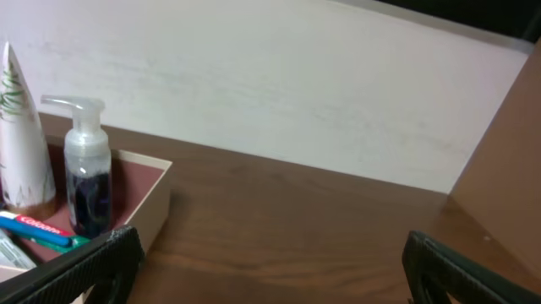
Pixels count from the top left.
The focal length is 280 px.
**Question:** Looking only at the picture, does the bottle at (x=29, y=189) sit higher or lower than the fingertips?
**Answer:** higher

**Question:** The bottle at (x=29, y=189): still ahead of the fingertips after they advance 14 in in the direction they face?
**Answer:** no

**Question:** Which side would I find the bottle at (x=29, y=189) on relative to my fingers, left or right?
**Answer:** left

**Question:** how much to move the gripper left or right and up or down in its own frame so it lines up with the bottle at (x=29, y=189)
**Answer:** left: 10.8 in, down: 3.8 in

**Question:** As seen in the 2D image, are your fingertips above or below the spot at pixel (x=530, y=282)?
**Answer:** above

